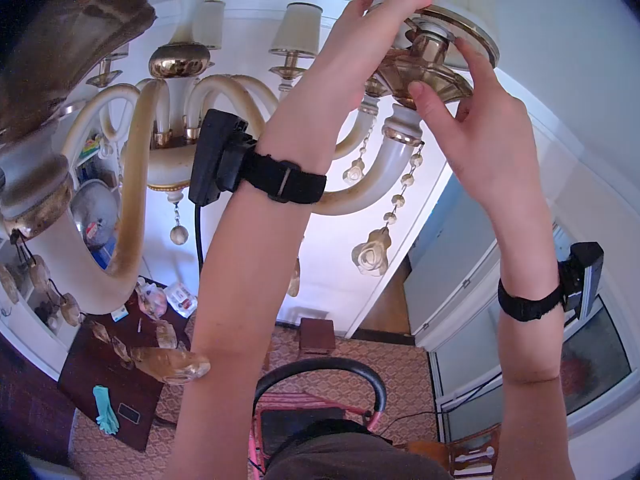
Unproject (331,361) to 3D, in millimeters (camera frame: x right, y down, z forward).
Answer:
(26, 328, 608)

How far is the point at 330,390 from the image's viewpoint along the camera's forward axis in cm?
222.5

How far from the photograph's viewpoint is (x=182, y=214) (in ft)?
1.414

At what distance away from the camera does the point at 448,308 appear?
8.470ft

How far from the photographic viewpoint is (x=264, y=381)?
54.8 cm

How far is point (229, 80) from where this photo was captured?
0.245m

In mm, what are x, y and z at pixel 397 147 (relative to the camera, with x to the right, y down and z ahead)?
(70, -87, 209)

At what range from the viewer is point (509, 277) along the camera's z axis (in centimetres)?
15.2

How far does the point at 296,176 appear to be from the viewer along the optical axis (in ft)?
0.534

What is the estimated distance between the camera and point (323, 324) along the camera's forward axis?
2.151 m

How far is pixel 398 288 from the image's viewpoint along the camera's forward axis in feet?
11.638
